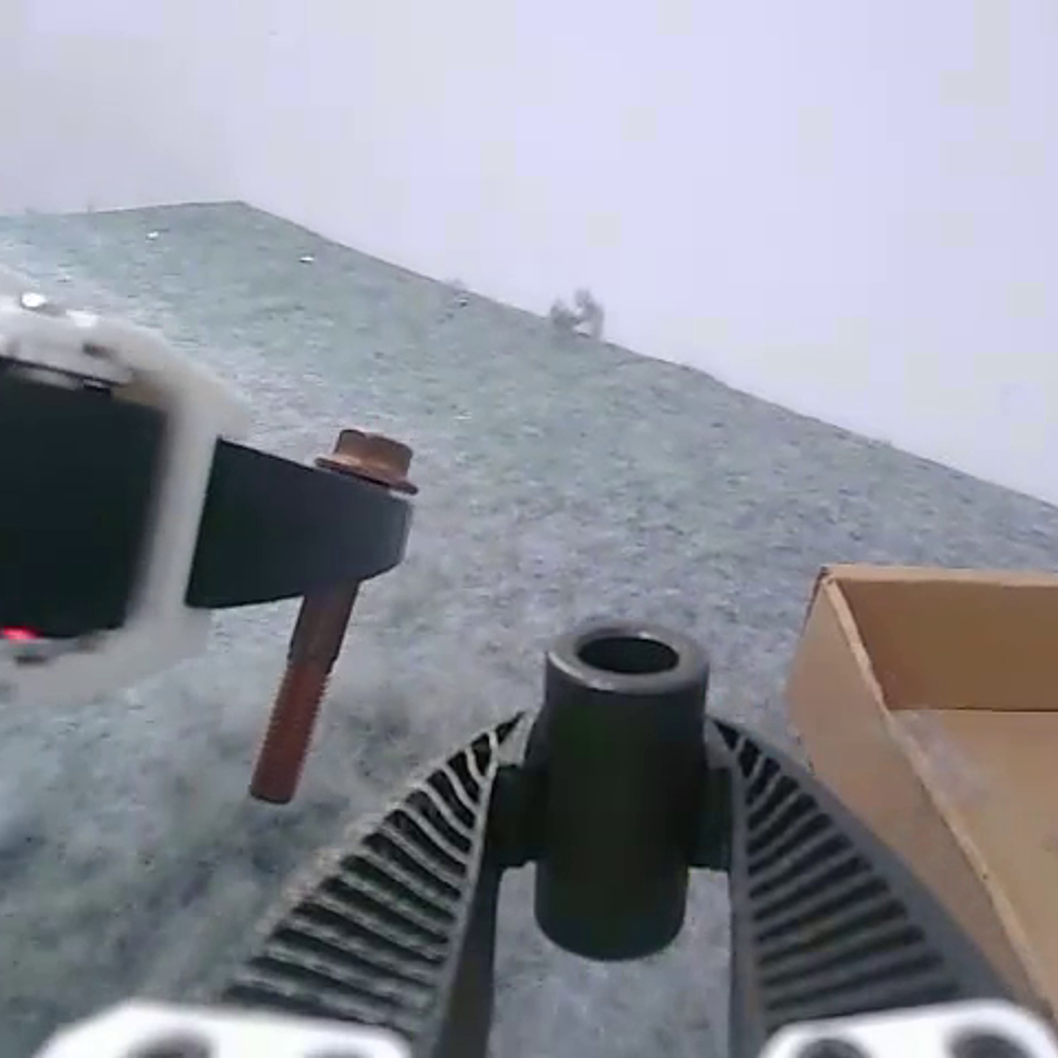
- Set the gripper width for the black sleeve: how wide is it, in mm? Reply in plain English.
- Around 20 mm, I'd say.
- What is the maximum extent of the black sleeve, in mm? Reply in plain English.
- Maybe 39 mm.
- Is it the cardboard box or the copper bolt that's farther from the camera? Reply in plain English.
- The cardboard box sits farther back.
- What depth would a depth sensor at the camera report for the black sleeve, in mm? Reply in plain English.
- 112 mm.
